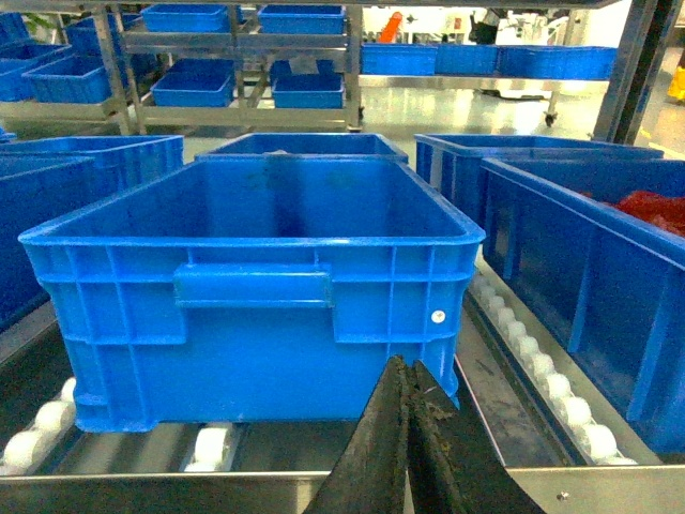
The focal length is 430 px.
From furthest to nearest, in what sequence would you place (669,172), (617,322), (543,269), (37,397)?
(669,172) > (543,269) > (37,397) > (617,322)

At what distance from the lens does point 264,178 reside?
67.6 centimetres

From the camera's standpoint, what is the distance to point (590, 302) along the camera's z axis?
417 mm

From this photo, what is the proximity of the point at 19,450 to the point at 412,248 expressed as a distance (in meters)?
0.343

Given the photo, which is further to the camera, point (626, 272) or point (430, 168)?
point (430, 168)

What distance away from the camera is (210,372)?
0.326m

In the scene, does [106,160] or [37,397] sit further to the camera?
[106,160]

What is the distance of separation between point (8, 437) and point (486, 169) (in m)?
0.707

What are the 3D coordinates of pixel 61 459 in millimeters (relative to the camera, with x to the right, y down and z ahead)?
(-242, 163, 355)

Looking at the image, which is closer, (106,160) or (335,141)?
(106,160)

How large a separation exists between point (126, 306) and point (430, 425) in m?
0.281

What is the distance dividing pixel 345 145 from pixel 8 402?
0.876 meters

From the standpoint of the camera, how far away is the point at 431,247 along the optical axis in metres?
0.288

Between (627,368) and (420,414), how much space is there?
371mm

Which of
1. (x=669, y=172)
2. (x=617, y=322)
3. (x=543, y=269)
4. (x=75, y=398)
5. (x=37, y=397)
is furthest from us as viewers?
(x=669, y=172)

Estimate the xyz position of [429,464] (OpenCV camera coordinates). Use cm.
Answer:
(1.3, 3.3, 7.1)

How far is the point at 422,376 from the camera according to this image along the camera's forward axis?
0.303ft

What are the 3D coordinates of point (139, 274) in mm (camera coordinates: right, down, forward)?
(-145, 6, 291)

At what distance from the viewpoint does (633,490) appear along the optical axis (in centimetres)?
29.6

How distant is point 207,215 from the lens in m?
0.677

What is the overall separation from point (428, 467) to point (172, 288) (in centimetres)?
26.3

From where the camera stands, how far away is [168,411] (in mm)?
340

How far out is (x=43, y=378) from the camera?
447mm
